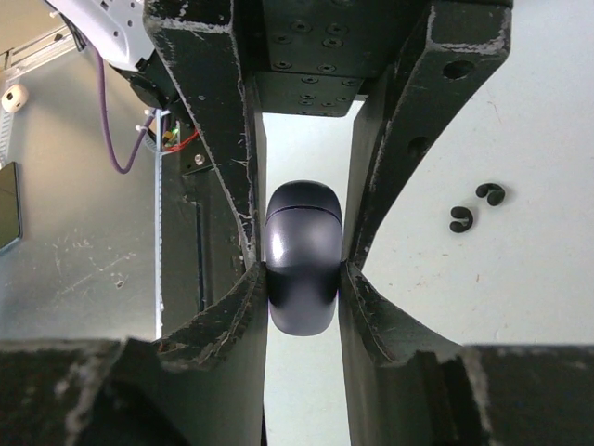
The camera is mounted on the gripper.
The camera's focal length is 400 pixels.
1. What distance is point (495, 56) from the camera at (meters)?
0.092m
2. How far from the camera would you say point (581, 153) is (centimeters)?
37.7cm
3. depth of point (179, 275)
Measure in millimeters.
509mm
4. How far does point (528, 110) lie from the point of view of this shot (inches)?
16.1in
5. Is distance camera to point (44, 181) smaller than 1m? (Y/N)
Y
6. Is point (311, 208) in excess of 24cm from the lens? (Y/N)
N
